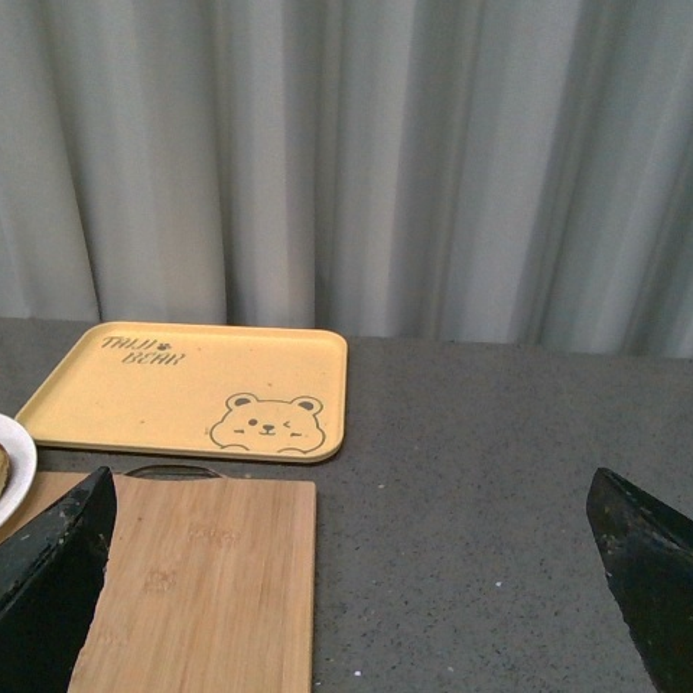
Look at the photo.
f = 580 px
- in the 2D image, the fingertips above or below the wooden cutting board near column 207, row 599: above
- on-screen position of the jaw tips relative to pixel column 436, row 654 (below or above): above
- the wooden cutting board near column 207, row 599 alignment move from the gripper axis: 6.3 cm left, 25.0 cm down
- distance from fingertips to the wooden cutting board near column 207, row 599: 30.5 cm
